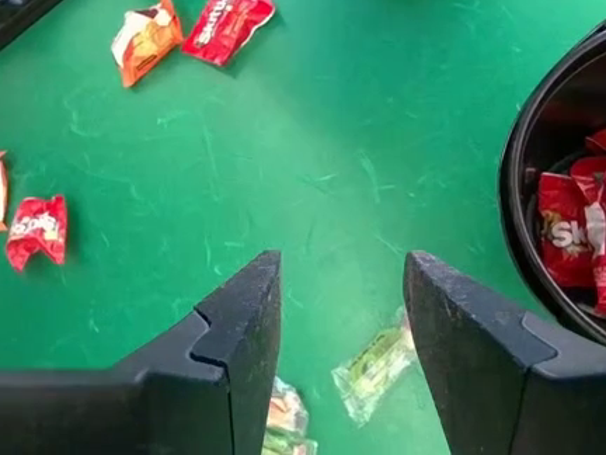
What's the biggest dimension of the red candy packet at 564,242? about 6.4 centimetres
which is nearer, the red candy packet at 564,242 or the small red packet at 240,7 the red candy packet
